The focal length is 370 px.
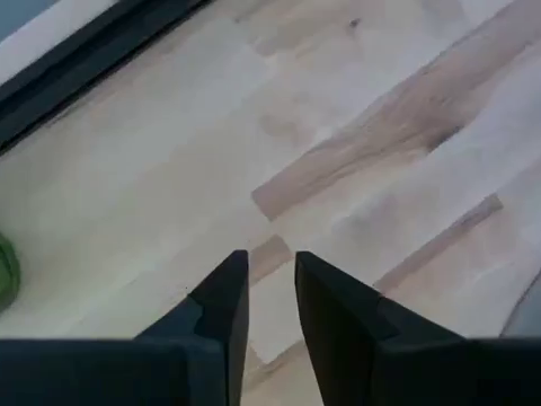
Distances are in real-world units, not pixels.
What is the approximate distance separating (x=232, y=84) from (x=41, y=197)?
0.396 feet

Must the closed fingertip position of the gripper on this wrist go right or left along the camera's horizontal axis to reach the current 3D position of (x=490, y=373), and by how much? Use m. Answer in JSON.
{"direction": "right", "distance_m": 0.019}

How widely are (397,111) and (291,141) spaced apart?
0.07 meters

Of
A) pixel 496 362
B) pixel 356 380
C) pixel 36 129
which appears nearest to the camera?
pixel 496 362

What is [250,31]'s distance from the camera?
19.9 centimetres

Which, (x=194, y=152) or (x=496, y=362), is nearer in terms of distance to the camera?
(x=496, y=362)

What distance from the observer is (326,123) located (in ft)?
0.69

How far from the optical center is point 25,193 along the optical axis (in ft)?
0.61

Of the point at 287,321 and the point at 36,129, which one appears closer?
the point at 36,129

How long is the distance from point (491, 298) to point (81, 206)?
0.25m

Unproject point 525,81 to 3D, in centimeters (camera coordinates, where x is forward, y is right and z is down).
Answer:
(23.0, 15.3, -7.3)

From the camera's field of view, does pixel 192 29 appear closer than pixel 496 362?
No

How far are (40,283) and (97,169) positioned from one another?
71 millimetres

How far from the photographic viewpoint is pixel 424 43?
0.712 ft

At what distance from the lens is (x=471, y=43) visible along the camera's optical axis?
222 mm

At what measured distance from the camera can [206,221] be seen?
0.20 metres

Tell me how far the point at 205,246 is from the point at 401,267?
119 mm

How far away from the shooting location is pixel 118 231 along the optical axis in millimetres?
195

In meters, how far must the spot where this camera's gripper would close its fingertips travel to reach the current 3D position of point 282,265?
0.10

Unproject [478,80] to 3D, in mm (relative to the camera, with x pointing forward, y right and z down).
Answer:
(225, 123, -72)

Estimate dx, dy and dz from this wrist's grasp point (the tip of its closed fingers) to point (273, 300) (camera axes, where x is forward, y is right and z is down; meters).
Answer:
(0.104, -0.001, 0.037)

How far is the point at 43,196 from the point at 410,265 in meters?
0.21

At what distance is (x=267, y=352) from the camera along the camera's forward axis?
0.707 feet

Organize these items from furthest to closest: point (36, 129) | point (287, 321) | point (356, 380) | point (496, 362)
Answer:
point (287, 321) > point (36, 129) > point (356, 380) > point (496, 362)

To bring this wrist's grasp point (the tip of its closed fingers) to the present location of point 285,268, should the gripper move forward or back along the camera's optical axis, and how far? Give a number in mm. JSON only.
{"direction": "forward", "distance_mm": 104}

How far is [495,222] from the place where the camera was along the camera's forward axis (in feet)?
0.77

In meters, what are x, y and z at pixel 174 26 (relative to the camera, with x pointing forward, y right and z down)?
(0.192, -0.052, -0.094)
